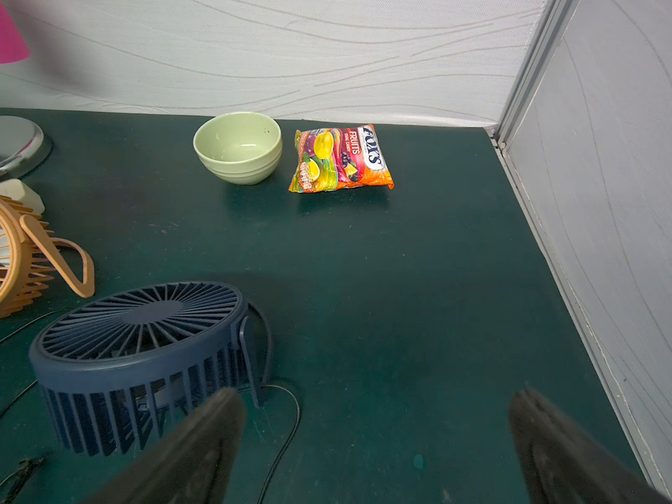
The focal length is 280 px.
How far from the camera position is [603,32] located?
1.129ft

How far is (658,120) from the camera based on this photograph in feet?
0.90

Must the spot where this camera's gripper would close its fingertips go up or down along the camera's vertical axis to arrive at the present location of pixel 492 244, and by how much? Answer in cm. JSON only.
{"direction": "up", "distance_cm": 6.0}

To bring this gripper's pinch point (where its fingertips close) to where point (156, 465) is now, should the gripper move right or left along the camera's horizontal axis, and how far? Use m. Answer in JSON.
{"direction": "left", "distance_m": 0.053}

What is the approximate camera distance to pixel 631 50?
30.6 cm

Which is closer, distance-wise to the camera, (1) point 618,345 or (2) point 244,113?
(1) point 618,345

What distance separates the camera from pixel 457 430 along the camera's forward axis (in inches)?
10.64

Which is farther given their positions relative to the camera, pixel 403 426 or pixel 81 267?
pixel 81 267

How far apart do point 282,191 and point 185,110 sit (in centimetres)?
28.5

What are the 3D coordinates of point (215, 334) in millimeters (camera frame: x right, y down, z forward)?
(-87, 57, 222)

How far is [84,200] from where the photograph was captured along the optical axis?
0.45 meters

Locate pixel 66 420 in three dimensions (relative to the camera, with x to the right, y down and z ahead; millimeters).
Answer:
(-164, 97, 198)

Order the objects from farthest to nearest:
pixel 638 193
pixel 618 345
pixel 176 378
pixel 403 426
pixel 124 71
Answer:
pixel 124 71, pixel 618 345, pixel 638 193, pixel 403 426, pixel 176 378

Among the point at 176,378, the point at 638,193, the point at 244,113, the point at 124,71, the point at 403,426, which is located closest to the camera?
the point at 176,378

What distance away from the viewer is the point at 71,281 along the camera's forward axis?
334mm

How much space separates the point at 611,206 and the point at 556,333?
177 millimetres

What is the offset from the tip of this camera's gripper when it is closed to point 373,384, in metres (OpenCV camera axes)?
(0.025, 0.080, 0.203)

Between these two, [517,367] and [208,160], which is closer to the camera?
[517,367]

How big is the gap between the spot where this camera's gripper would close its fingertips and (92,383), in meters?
0.19

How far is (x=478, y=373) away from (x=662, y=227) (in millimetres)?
254

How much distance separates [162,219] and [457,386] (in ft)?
1.42

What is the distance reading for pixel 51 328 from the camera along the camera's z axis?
22.4 centimetres

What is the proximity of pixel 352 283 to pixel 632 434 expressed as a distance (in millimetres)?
371

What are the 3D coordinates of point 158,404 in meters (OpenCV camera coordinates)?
(-0.122, 0.099, 0.215)

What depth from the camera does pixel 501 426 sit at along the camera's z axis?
0.883 feet

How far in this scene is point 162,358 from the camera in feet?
0.66

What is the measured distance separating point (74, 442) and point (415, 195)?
1.429 ft
